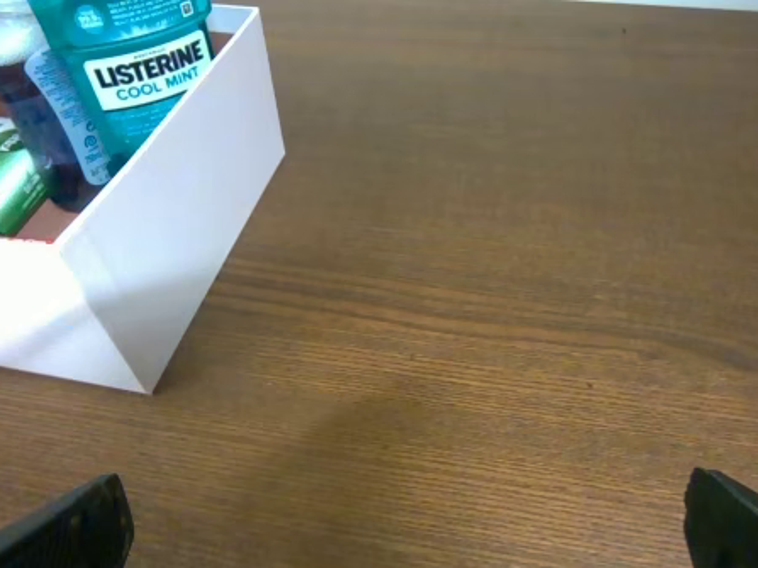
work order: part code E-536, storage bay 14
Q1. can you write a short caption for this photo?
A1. a white box of toiletries sits at the side of a brown wooden tabletop.

Q2. Give the horizontal offset in the image from the fingertips to the teal Listerine Cool Mint mouthwash at 128,60. Report lengths in cm. A rough figure will do. Return JSON. Count right as positive.
A2. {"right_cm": -12}

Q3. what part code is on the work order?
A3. the part code is E-536.

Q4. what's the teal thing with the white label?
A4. it's a listerine cool mint mouthwash.

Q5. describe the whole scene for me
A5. a white open box holding a few items, including a teal listerine package, a dark container and something green, is at the upper left on a brown wood-grain surface. the rest of the surface is mostly empty. dark gripper tips poke in at the bottom left and bottom right corners.

